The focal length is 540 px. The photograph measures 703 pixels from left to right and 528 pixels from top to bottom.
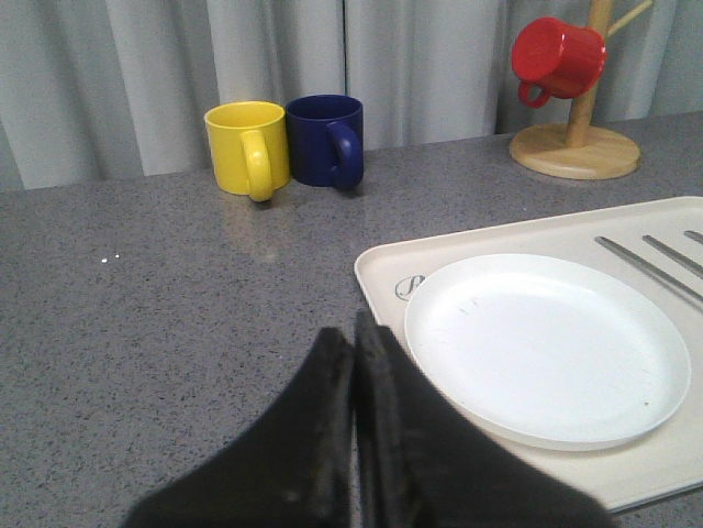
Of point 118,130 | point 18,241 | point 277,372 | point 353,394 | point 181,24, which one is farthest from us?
point 118,130

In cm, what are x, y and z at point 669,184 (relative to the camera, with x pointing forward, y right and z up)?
(59.0, 34.4, 6.0)

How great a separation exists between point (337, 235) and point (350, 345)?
0.412 m

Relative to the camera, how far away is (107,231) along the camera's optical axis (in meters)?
0.549

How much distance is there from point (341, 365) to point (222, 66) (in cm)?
58.0

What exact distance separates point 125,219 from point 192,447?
31.7 centimetres

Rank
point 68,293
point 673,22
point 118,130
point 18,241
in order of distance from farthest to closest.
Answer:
1. point 673,22
2. point 118,130
3. point 18,241
4. point 68,293

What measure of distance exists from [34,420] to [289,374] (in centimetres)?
16.4

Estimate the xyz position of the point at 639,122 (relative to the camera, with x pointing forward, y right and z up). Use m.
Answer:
(0.749, 0.396, 0.161)

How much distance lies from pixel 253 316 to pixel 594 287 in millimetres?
268

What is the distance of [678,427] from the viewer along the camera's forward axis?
325 mm

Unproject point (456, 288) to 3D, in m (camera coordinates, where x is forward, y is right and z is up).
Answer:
(0.435, 0.084, -0.040)

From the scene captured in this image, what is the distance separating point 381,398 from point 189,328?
0.359 m

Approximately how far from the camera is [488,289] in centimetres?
43.8

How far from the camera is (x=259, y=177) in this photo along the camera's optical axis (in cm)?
54.8

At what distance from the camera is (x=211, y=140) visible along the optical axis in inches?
23.28

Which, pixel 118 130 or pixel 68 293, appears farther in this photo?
pixel 118 130

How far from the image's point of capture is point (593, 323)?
0.401m

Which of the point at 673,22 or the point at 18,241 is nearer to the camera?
the point at 18,241

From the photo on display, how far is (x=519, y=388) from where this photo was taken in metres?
0.352

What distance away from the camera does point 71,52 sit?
0.604 m

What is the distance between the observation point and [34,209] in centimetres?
59.3

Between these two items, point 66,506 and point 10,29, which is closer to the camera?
point 66,506
